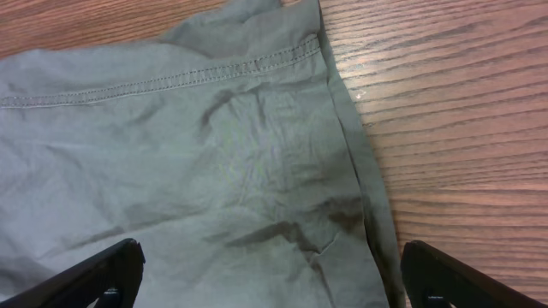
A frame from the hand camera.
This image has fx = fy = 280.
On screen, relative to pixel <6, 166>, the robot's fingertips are lower.
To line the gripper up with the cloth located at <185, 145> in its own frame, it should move 8.1 cm left and 3.0 cm down.
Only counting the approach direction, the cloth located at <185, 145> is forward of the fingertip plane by 16.4 cm.
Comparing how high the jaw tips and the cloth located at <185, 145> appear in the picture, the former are lower.
